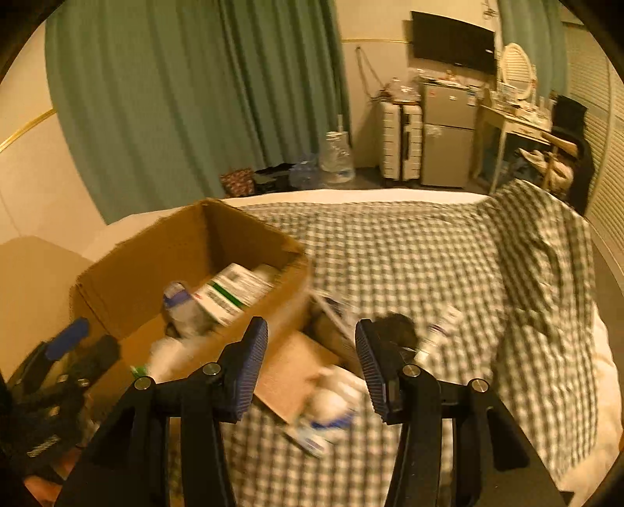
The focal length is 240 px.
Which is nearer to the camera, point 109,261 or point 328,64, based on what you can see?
point 109,261

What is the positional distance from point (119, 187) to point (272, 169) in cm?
152.4

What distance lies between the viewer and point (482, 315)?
0.957ft

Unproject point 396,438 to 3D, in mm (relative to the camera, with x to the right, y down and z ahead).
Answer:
(99, 208, 212)

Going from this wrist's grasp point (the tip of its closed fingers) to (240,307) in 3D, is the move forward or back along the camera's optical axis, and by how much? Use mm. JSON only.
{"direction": "forward", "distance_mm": 125}

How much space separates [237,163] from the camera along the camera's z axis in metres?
1.864

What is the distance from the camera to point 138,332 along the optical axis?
314 millimetres

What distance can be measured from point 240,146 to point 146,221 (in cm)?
150.5

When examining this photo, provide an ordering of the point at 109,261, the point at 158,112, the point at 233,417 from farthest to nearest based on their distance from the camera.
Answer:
the point at 158,112 > the point at 109,261 > the point at 233,417

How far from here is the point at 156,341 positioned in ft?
0.969

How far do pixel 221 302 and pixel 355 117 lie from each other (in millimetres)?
1946

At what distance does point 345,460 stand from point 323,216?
417mm

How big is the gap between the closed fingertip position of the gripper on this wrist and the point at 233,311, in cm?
15.0

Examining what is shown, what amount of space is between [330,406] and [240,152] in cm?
209.4

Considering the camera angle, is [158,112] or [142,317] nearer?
[142,317]

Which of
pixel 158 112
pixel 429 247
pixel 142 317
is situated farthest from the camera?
pixel 158 112

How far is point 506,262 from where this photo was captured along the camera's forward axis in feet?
1.071

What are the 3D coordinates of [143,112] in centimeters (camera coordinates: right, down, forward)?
(-82.3, -72.6, 78.9)

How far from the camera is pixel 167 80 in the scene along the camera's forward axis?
85.4cm

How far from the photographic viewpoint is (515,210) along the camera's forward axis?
331mm

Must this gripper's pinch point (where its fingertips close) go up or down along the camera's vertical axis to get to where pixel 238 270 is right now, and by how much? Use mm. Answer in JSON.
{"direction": "up", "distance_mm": 24}

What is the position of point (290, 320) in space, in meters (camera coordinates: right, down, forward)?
(-0.025, 0.067, 0.268)

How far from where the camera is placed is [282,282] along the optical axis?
0.223m

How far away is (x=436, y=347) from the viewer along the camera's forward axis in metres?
0.278

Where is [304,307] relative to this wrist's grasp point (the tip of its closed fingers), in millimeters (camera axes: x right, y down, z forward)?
(-10, 19, 157)

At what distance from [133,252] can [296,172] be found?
4.907ft

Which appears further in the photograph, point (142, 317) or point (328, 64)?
point (328, 64)
